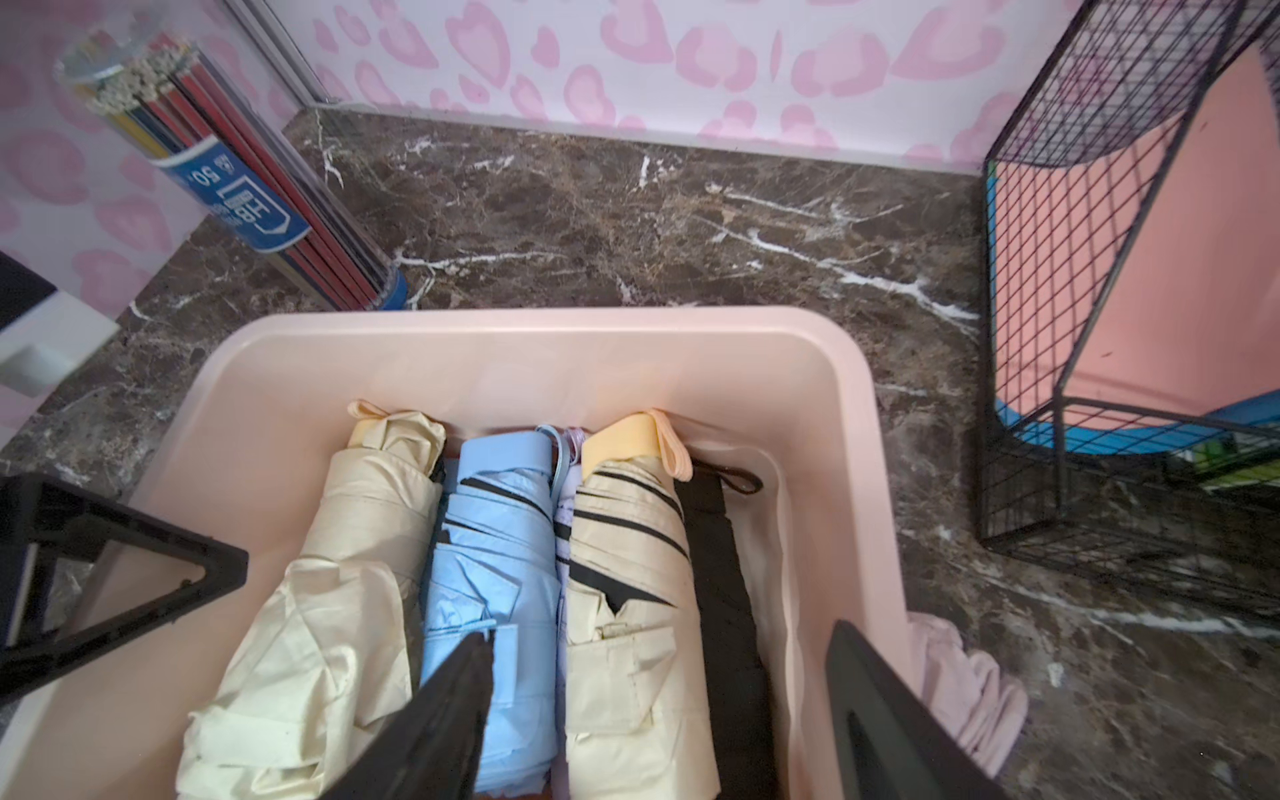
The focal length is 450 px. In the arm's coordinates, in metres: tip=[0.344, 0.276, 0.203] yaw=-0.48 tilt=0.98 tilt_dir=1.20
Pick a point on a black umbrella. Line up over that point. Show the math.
Black umbrella: at (721, 588)
Spot straight below the gripper: (686, 666)
Offset right in the image: about 0.016 m
Offset up in the image: about 0.033 m
Image right, in the arm's axes = (cos(yaw), sin(yaw)) = (cos(-0.48), sin(-0.48)) = (0.887, -0.462)
Image up, in the arm's axes = (-sin(yaw), cos(yaw)) = (0.462, 0.887)
Move = offset right * image right + offset up * image up = 0.016 * (0.887, -0.462) + 0.033 * (0.462, 0.887) = (0.029, 0.022) m
Goal = tip + move = (0.344, 0.276) + (0.029, 0.022) = (0.373, 0.298) m
Length of the move = sqrt(0.029^2 + 0.022^2) = 0.036 m
Already lined up (within 0.02 m)? 0.036 >= 0.02, so no
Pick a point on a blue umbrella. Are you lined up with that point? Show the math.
Blue umbrella: at (499, 555)
Spot straight below the gripper: (686, 666)
Offset right in the image: about -0.087 m
Offset up in the image: about 0.042 m
Image right, in the arm's axes = (cos(yaw), sin(yaw)) = (cos(-0.48), sin(-0.48)) = (0.887, -0.462)
Image up, in the arm's axes = (-sin(yaw), cos(yaw)) = (0.462, 0.887)
Move = offset right * image right + offset up * image up = -0.087 * (0.887, -0.462) + 0.042 * (0.462, 0.887) = (-0.058, 0.077) m
Goal = tip + move = (0.344, 0.276) + (-0.058, 0.077) = (0.286, 0.353) m
Length of the move = sqrt((-0.058)^2 + 0.077^2) = 0.096 m
Lined up (within 0.02 m)? 0.096 >= 0.02, so no
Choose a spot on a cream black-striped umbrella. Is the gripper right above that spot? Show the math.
Cream black-striped umbrella: at (624, 555)
Spot straight below the gripper: (686, 666)
Offset right in the image: about -0.025 m
Offset up in the image: about 0.040 m
Image right, in the arm's axes = (cos(yaw), sin(yaw)) = (cos(-0.48), sin(-0.48)) = (0.887, -0.462)
Image up, in the arm's axes = (-sin(yaw), cos(yaw)) = (0.462, 0.887)
Move = offset right * image right + offset up * image up = -0.025 * (0.887, -0.462) + 0.040 * (0.462, 0.887) = (-0.004, 0.047) m
Goal = tip + move = (0.344, 0.276) + (-0.004, 0.047) = (0.340, 0.323) m
Length of the move = sqrt((-0.004)^2 + 0.047^2) = 0.047 m
Lined up (within 0.02 m)? 0.047 >= 0.02, so no
